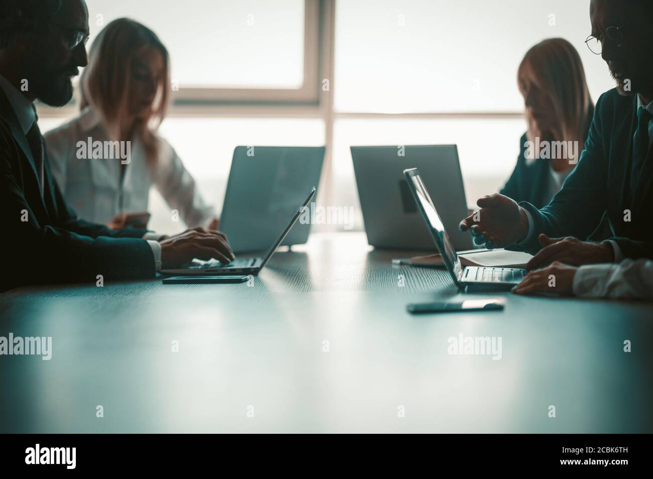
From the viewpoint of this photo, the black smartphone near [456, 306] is 59.0 inches away.
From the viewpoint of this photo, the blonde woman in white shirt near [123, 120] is 105.7 inches away.
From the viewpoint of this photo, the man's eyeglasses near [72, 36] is 76.9 inches away.
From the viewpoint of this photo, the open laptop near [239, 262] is 76.5 inches away.
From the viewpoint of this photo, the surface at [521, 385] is 48.4 inches away.
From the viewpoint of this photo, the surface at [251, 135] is 139.3 inches away.
